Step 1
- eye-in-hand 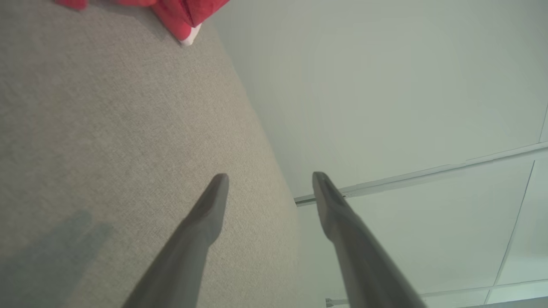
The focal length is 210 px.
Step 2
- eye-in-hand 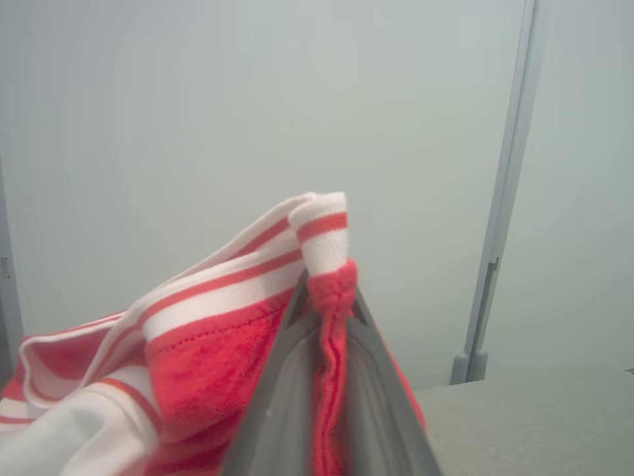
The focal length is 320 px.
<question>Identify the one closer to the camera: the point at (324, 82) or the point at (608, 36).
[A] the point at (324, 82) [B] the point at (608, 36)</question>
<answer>[A] the point at (324, 82)</answer>
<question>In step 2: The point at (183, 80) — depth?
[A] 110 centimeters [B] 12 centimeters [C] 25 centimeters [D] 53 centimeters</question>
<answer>[D] 53 centimeters</answer>
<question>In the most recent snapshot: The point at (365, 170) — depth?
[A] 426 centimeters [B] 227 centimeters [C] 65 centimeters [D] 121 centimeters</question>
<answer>[C] 65 centimeters</answer>
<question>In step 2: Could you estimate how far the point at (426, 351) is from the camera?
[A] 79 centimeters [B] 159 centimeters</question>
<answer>[A] 79 centimeters</answer>
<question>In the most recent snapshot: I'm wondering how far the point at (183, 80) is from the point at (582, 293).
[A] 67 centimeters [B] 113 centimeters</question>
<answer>[B] 113 centimeters</answer>
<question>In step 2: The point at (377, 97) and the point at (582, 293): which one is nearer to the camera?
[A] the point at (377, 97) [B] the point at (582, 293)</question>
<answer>[A] the point at (377, 97)</answer>
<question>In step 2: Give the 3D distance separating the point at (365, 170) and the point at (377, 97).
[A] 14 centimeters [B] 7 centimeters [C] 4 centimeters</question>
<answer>[A] 14 centimeters</answer>
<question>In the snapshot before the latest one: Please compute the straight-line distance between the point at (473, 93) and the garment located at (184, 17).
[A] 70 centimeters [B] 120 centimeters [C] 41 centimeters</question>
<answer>[A] 70 centimeters</answer>
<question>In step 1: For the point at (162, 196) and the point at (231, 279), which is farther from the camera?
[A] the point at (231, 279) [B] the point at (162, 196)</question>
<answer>[A] the point at (231, 279)</answer>
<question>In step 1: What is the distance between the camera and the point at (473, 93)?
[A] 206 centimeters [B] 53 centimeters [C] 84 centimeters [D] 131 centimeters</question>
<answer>[B] 53 centimeters</answer>
